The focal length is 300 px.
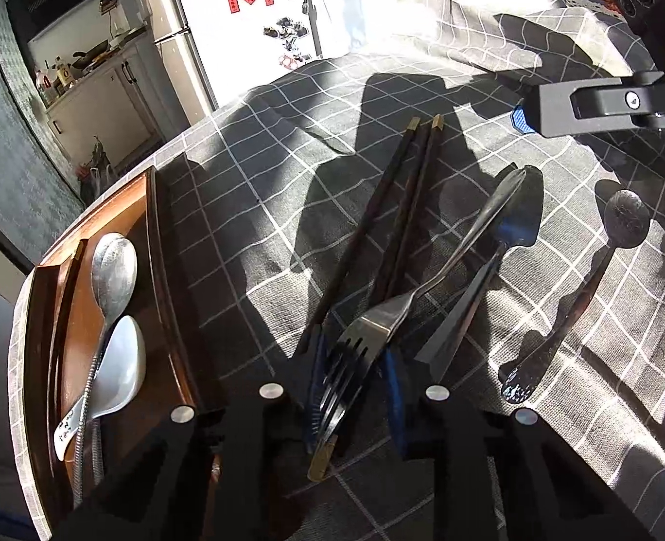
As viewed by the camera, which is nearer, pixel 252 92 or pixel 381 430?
pixel 381 430

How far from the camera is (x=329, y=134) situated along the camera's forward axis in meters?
0.232

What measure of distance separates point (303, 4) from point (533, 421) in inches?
39.12

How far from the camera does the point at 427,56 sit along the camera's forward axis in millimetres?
309

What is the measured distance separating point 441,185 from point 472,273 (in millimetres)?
68

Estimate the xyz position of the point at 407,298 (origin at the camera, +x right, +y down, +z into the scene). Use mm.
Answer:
(31, 12, 123)

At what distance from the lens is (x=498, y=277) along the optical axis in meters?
0.135

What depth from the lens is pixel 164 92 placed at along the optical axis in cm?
83.1

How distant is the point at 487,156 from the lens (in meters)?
0.184

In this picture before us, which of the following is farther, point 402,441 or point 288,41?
point 288,41

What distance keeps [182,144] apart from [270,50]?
1.996 feet

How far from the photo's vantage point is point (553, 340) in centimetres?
11.0

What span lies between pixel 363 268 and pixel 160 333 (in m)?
0.118

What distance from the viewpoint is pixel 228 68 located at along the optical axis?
631 mm

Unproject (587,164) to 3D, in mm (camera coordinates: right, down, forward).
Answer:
(203, -83, 163)

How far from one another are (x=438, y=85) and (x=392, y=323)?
275 millimetres

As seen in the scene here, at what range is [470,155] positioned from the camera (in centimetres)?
18.7

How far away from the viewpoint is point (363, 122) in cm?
23.3

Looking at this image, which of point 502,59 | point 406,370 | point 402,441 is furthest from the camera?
point 502,59

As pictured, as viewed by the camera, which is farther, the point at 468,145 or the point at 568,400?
the point at 468,145

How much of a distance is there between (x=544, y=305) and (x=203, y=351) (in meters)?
0.175

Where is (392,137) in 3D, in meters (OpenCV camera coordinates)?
(0.046, -0.104, 0.214)

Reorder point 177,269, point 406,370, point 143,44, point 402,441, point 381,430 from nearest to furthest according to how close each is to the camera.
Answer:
point 402,441 < point 406,370 < point 381,430 < point 177,269 < point 143,44
